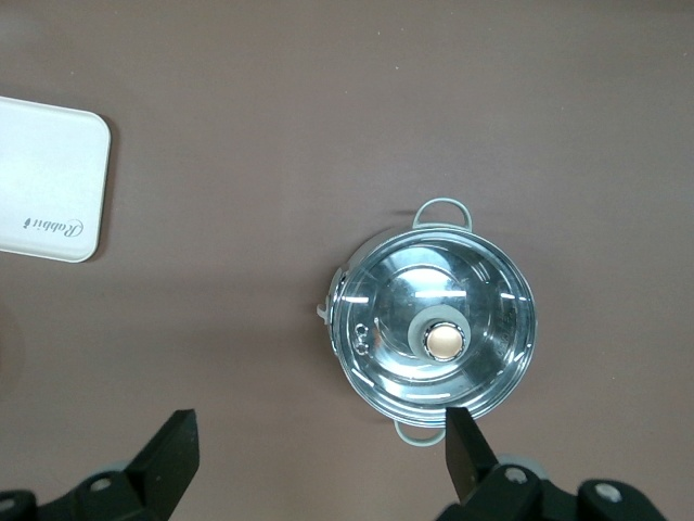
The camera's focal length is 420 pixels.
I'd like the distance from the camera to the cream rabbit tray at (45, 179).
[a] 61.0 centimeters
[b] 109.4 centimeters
a
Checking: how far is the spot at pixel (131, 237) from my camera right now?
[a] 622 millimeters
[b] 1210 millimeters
a
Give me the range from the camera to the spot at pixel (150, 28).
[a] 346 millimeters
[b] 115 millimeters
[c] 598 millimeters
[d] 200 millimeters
c
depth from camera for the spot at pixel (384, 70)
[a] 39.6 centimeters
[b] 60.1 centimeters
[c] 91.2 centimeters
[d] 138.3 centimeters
b
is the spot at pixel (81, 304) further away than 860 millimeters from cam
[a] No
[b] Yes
a
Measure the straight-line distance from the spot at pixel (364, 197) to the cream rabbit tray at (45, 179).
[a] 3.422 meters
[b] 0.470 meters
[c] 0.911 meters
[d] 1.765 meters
b
